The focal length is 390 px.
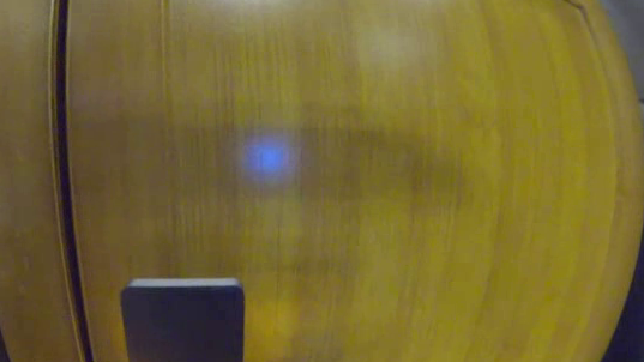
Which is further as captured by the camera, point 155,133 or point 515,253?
point 515,253

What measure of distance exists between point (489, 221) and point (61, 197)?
154mm

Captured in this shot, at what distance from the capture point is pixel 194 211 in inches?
4.42

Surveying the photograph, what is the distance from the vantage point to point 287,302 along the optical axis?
0.123 meters

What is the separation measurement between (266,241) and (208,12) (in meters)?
0.086

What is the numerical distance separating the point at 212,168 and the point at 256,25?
5.5 centimetres

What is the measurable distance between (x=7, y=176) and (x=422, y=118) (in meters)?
0.142

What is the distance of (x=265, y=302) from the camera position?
0.397 feet

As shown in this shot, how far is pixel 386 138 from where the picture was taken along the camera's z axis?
0.126 meters

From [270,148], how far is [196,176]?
0.082ft

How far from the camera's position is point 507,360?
15.6 cm

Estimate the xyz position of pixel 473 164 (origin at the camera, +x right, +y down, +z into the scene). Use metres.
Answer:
(0.057, -0.009, 0.136)

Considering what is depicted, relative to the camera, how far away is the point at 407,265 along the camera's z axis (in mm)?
132

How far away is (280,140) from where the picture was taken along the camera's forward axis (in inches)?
4.62

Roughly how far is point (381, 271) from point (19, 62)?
0.487ft

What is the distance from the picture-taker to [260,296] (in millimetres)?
120

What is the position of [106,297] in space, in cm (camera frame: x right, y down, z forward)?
(-7.2, 4.4, 10.8)

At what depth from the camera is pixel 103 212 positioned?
0.344 ft

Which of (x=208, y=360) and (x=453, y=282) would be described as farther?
(x=453, y=282)

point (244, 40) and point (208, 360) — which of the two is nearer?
point (208, 360)

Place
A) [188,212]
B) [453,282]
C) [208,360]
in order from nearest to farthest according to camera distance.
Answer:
[208,360] < [188,212] < [453,282]

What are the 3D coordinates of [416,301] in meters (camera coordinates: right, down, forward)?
(0.038, 0.048, 0.136)

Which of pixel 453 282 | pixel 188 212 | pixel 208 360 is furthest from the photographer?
pixel 453 282
